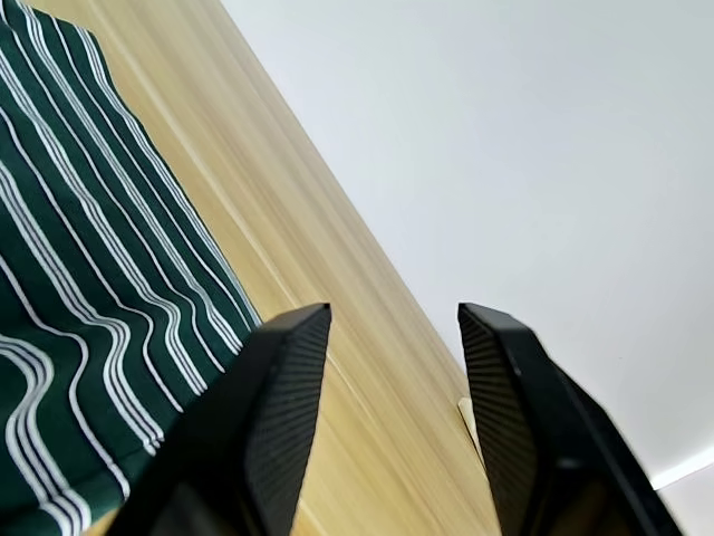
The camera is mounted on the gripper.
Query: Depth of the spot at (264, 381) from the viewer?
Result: 0.063 metres
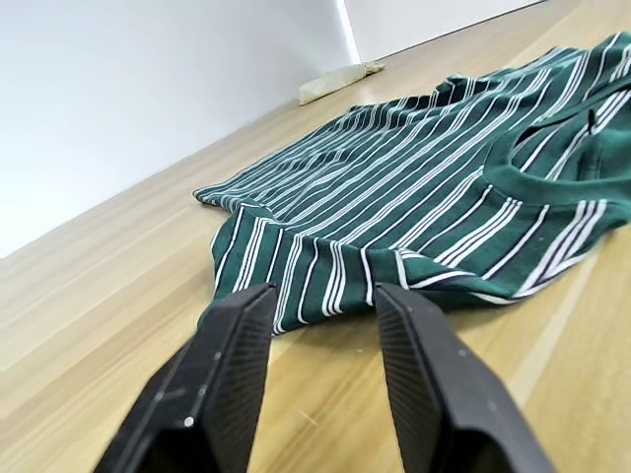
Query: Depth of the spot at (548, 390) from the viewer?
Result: 0.105 metres
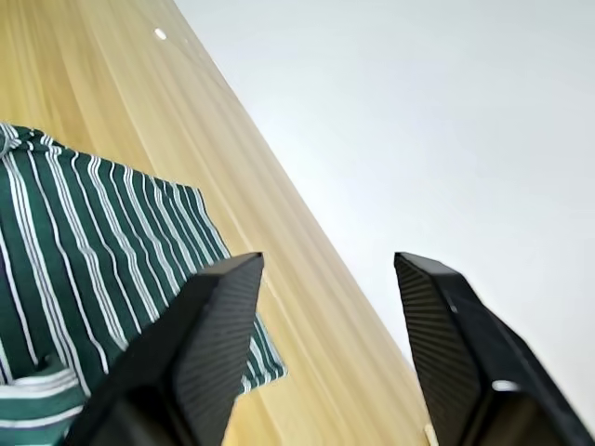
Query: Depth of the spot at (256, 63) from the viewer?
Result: 0.741 metres
